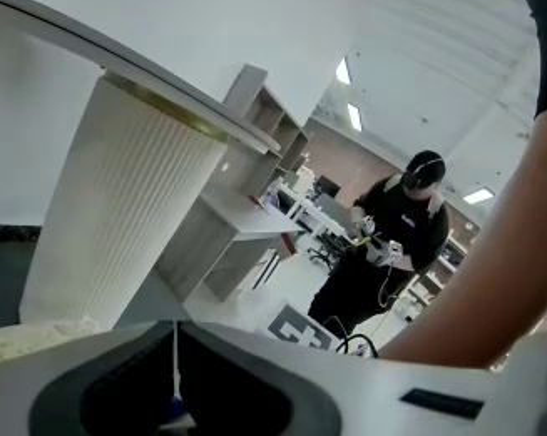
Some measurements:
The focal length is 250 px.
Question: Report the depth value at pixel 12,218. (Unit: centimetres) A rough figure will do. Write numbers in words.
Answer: Fifty-five centimetres.

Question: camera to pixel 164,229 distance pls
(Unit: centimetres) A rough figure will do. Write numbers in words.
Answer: Forty-six centimetres.

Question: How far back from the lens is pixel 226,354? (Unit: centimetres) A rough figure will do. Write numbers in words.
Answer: Eight centimetres.

